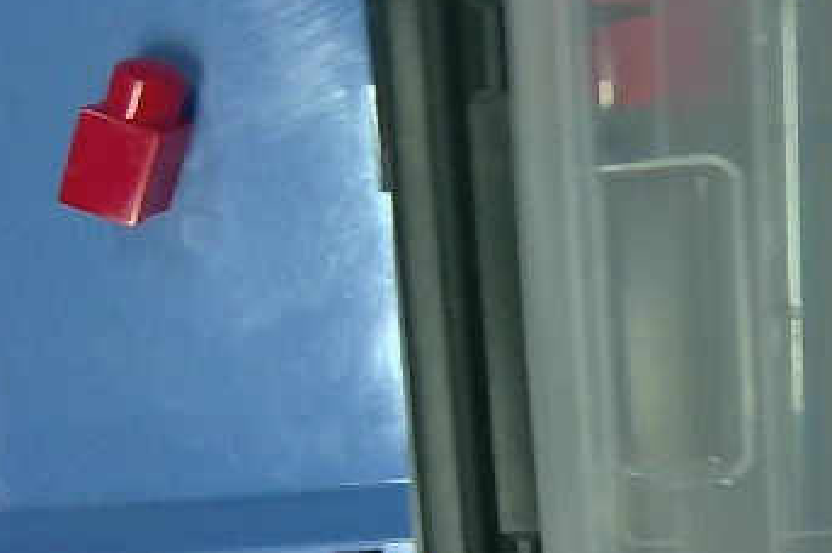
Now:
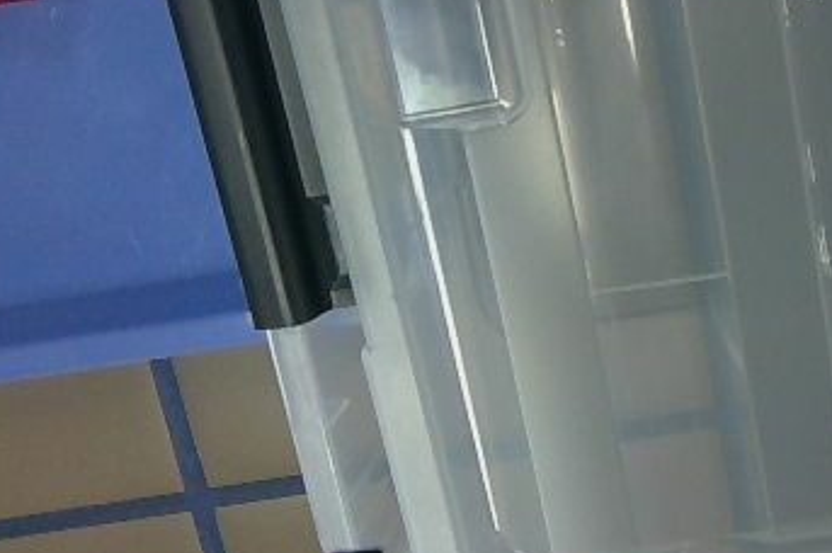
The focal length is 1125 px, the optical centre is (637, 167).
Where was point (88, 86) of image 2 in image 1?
[209, 298]
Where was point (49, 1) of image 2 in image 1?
[182, 212]
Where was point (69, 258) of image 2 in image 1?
[162, 466]
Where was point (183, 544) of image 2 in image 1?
out of view
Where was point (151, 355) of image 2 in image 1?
out of view
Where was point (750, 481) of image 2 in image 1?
out of view
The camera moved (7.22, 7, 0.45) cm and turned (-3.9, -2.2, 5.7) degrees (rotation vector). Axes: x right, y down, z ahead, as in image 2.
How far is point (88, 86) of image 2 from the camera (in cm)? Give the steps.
Same point in image 1: (209, 298)
Lens distortion: small
Without the rotation = (209, 298) rotated by (3.9, 2.2, -5.7) degrees = (271, 259)
Parallax in x = 271 - 88 = 183 px
Pixels from centre = 271 - 637 = -366 px
Depth = (focal length × move right - pixels from centre × move ahead) / parallax = (1125 × 7.22 - (-366) × 0.45) / 183 = (8122.5 - (-164.7)) / 183 = 8287.2 / 183 = 45.3 cm
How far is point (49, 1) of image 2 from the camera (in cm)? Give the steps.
Same point in image 1: (182, 212)
Lens distortion: small
Without the rotation = (182, 212) rotated by (3.9, 2.2, -5.7) degrees = (235, 178)
Parallax in x = 235 - 49 = 186 px
Pixels from centre = 235 - 637 = -402 px
Depth = (focal length × move right - pixels from centre × move ahead) / parallax = (1125 × 7.22 - (-402) × 0.45) / 186 = (8122.5 - (-180.9)) / 186 = 8303.4 / 186 = 44.6 cm
